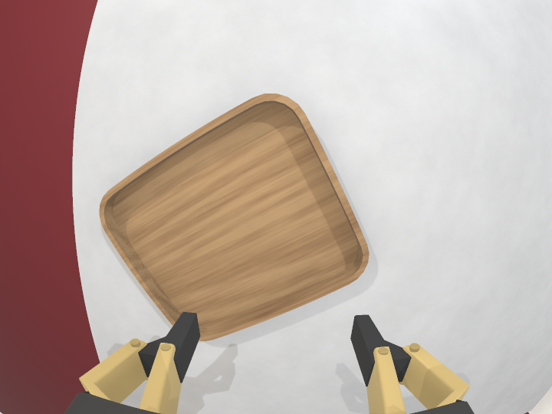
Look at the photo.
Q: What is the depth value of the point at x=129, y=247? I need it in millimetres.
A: Approx. 256 millimetres.
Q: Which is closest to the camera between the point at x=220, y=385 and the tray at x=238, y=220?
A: The tray at x=238, y=220.
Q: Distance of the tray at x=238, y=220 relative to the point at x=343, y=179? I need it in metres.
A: Approx. 0.101 metres.
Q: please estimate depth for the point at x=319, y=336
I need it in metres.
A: Approx. 0.291 metres.
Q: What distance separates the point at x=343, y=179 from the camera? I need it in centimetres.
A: Approx. 24.2 centimetres.
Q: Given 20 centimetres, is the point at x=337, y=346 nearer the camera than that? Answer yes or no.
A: No.
